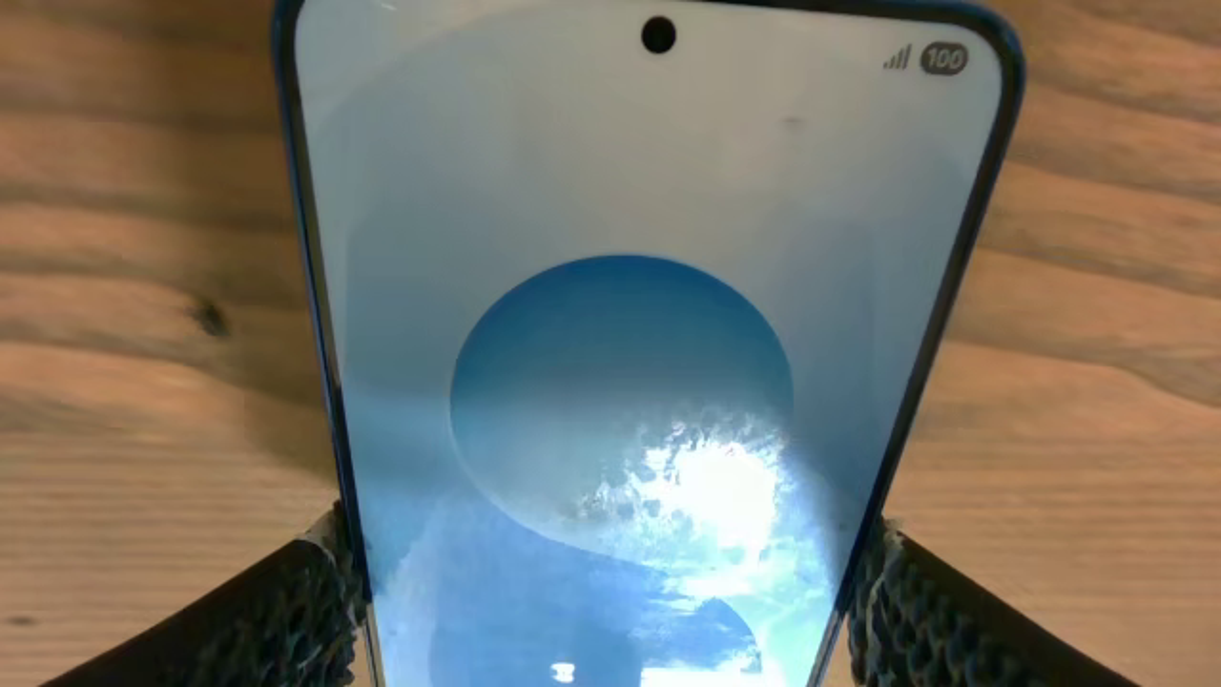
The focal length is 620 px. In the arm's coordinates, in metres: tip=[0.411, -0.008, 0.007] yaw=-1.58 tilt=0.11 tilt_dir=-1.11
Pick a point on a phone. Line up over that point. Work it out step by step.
Phone: pixel (641, 193)
Spot straight below the gripper: (609, 563)
Offset right in the picture: about 0.003 m
Offset up in the picture: about 0.057 m
Picture right, in the arm's axes = (cos(yaw), sin(yaw)) = (cos(-1.58), sin(-1.58)) = (-0.009, -1.000)
Picture up, in the arm's axes = (-sin(yaw), cos(yaw)) = (1.000, -0.009)
Move = offset right * picture right + offset up * picture up = 0.003 * (-0.009, -1.000) + 0.057 * (1.000, -0.009) = (0.057, -0.004) m
Target = tip + move = (0.411, -0.008) + (0.057, -0.004) = (0.468, -0.012) m
Distance to move = sqrt(0.057^2 + (-0.004)^2) = 0.057 m
Already lined up (within 0.02 m)? 0.057 >= 0.02, so no
